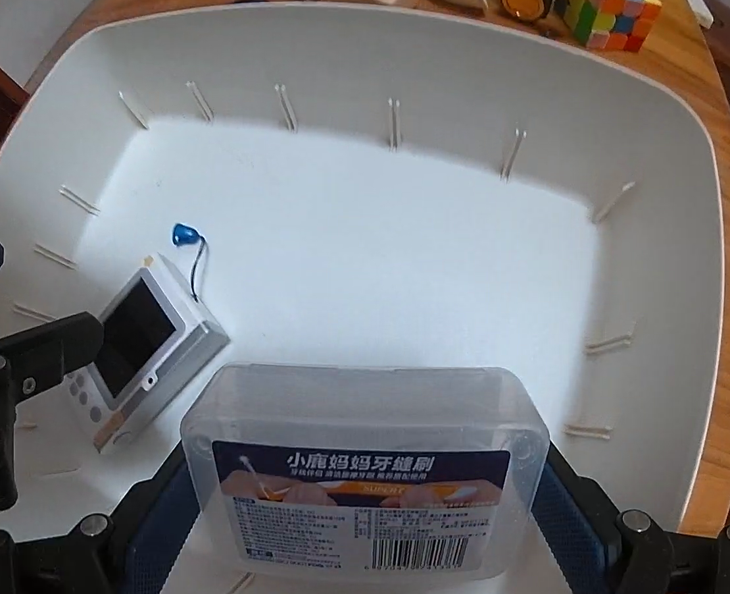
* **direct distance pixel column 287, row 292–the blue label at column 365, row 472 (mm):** 113
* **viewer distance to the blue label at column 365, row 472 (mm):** 83
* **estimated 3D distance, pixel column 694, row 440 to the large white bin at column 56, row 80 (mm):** 307
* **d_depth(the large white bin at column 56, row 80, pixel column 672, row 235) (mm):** 33
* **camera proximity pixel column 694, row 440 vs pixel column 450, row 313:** pixel column 694, row 440
